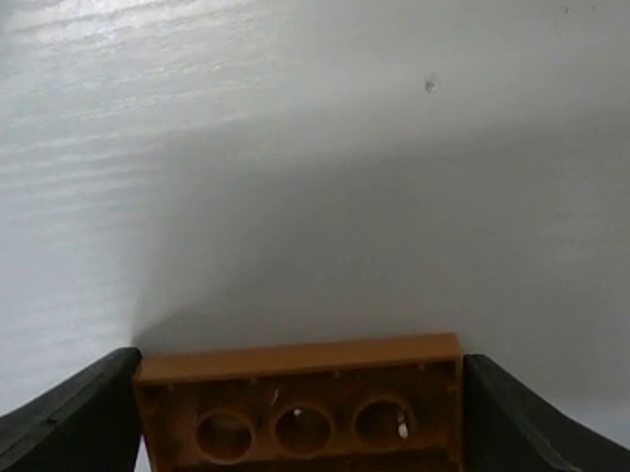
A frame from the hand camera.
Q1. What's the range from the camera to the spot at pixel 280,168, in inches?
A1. 5.3 inches

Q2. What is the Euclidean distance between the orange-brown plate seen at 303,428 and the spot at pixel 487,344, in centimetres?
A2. 4.1 centimetres

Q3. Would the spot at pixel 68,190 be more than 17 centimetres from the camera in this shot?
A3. no

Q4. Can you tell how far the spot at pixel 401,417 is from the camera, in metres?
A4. 0.140 metres

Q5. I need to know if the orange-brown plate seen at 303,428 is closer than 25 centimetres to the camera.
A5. yes

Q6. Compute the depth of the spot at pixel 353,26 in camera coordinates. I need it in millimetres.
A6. 127 millimetres

